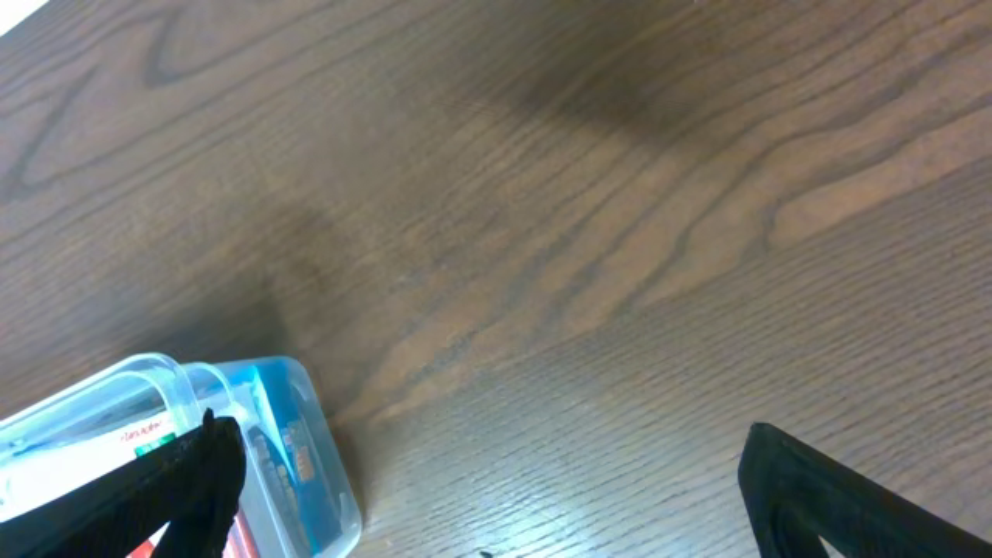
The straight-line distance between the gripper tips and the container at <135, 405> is 8.0 inches.
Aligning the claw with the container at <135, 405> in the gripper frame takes 6.2 inches left and 2.8 inches down.
